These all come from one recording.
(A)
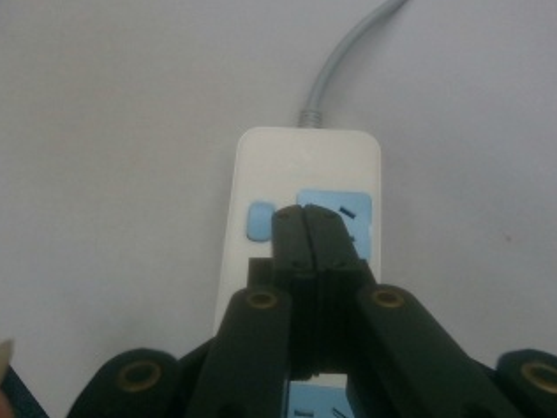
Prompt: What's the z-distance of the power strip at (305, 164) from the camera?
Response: 0.19m

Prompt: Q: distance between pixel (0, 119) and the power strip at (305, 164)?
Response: 0.19m

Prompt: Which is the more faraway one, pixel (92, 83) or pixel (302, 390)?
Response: pixel (92, 83)

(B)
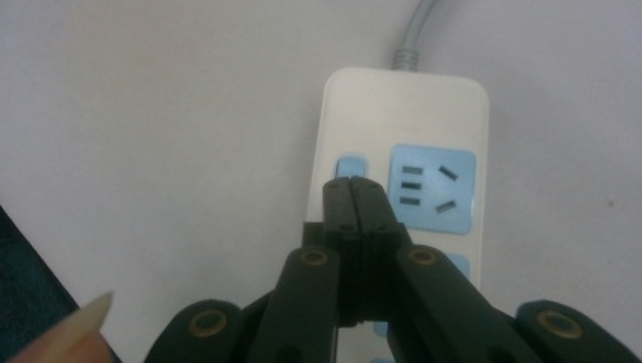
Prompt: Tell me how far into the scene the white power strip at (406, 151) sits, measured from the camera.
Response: 0.14m

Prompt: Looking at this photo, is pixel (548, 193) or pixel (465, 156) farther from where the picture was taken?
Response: pixel (548, 193)

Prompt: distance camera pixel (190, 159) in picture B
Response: 0.17m

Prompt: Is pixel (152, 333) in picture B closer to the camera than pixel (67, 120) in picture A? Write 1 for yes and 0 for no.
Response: 1

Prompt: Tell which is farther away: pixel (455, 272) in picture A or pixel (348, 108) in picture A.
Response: pixel (348, 108) in picture A

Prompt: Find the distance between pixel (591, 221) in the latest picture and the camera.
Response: 0.16m

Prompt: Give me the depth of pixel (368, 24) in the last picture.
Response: 0.18m

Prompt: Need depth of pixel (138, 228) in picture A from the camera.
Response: 0.21m

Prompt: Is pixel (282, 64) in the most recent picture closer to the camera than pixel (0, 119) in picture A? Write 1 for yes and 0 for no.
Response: 1

